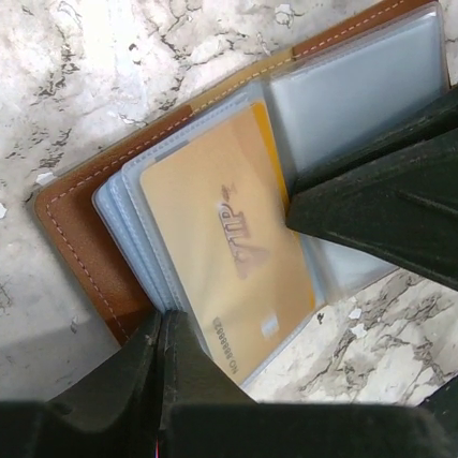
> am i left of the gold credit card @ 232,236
yep
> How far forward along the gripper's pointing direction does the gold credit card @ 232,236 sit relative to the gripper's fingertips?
0.023 m
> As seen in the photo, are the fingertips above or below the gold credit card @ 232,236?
below
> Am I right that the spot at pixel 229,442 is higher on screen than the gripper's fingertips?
nope
